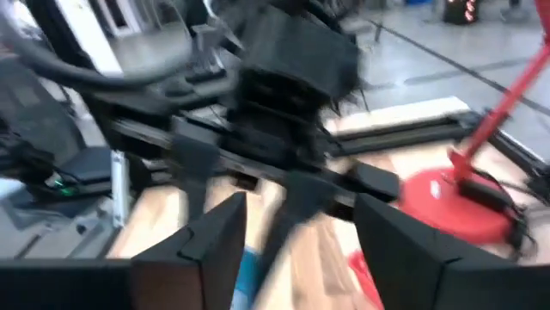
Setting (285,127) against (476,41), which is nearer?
(285,127)

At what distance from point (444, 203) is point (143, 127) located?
414mm

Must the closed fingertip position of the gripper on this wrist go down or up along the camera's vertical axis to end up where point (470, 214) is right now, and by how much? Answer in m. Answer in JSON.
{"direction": "down", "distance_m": 0.062}

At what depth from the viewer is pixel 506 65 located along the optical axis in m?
2.752

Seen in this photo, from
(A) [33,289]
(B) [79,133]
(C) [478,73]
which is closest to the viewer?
(A) [33,289]

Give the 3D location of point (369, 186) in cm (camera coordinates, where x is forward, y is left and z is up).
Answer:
(16.1, -5.4, -1.7)

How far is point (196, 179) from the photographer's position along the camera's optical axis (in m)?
0.146

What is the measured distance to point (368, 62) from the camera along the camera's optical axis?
3552mm

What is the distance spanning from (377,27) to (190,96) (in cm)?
441.3

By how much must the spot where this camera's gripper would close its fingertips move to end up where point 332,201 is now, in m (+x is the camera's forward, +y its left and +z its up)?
(0.049, -0.022, -0.007)

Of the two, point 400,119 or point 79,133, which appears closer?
point 400,119

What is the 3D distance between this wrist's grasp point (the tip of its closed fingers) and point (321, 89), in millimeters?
52

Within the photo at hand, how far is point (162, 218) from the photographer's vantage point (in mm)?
536

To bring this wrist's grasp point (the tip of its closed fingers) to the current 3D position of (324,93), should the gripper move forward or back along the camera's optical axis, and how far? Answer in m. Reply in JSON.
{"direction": "forward", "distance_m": 0.018}

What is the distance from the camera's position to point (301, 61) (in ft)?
0.410

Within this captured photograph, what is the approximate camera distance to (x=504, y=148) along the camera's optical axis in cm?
49.9

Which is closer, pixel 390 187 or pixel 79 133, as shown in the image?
pixel 390 187

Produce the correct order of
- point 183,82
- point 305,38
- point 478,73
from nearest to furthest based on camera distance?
point 305,38
point 183,82
point 478,73

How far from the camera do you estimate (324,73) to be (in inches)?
4.95

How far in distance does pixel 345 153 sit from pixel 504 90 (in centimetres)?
263.7

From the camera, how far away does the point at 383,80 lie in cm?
300.5

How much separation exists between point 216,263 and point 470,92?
3.038 meters

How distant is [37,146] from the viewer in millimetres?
599

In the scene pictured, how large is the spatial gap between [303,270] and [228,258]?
34.0 centimetres

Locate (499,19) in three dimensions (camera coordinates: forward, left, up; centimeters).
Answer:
(388.6, -315.6, 192.5)

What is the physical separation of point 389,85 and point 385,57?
916 mm

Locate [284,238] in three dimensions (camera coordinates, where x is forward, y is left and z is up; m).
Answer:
(0.146, -0.005, -0.043)
